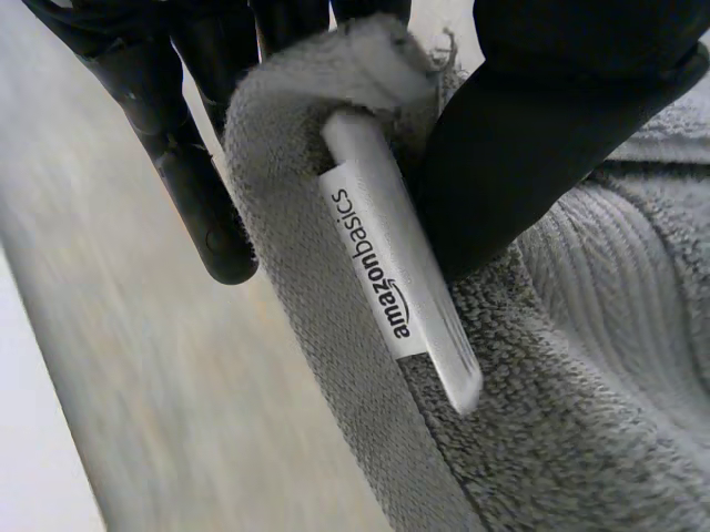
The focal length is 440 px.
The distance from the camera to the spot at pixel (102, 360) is 21.0 in.
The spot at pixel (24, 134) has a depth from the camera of 22.6 in.
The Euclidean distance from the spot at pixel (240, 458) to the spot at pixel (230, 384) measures 3.5 in.
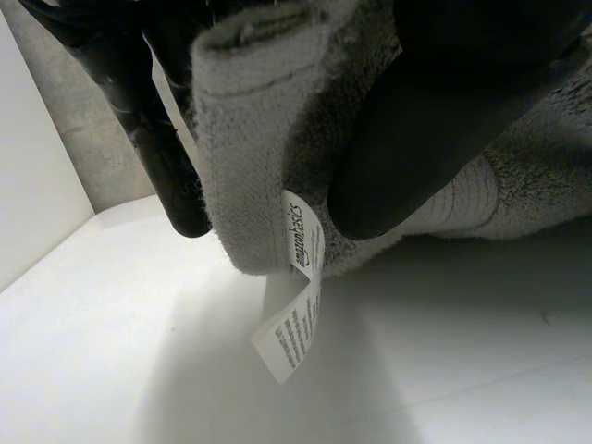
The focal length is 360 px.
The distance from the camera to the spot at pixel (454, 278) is 8.2 in.
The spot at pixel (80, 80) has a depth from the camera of 22.2 in.
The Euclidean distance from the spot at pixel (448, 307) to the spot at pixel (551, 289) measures 2.0 in.
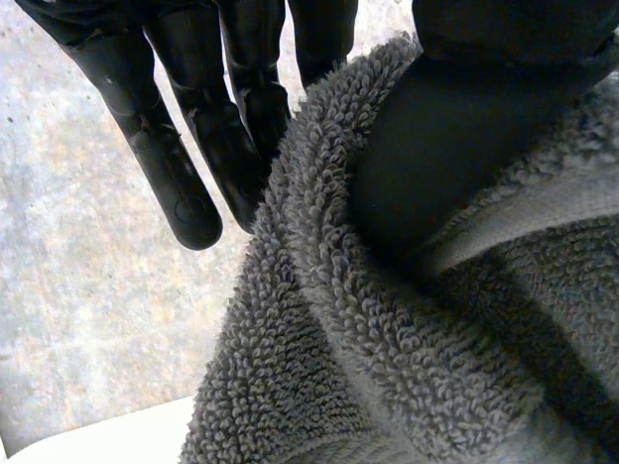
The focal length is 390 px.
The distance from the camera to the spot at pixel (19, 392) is 22.6 in.
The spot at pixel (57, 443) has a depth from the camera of 22.1 in.
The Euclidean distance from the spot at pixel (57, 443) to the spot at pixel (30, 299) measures 8.5 in.
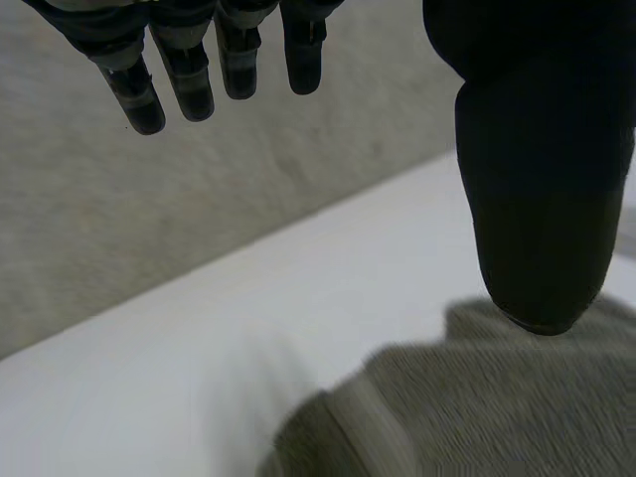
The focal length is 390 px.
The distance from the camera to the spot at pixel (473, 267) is 18.2 in.
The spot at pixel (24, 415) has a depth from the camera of 18.1 in.
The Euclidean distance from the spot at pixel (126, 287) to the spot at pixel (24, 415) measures 9.4 in.
